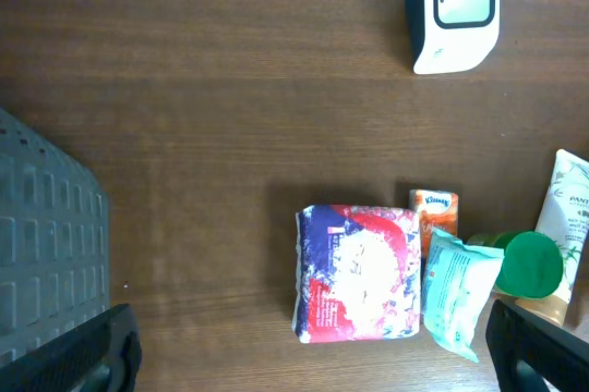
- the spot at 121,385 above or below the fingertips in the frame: below
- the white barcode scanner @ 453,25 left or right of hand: right
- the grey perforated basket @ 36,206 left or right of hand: left
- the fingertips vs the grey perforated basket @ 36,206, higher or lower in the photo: lower
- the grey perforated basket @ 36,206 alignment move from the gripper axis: 7.7 inches left, then 1.6 inches down
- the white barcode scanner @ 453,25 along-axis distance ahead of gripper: 14.2 inches
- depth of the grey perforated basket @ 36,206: 9.6 inches
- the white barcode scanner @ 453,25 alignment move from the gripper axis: 6.0 inches right, then 2.8 inches up
